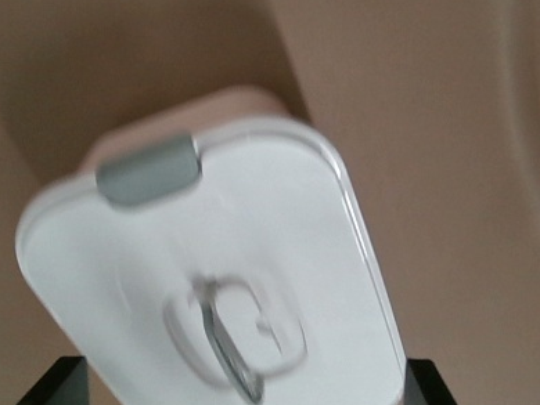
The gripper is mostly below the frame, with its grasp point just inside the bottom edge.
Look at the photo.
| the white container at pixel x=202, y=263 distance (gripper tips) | 225 millimeters. |
